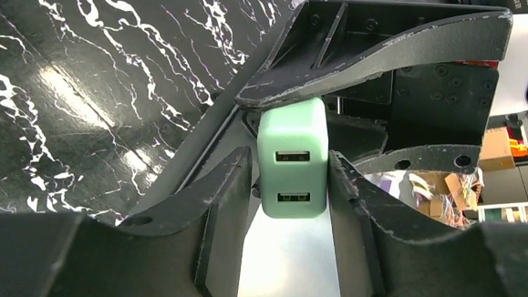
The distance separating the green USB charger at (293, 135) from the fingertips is 28 millimeters.
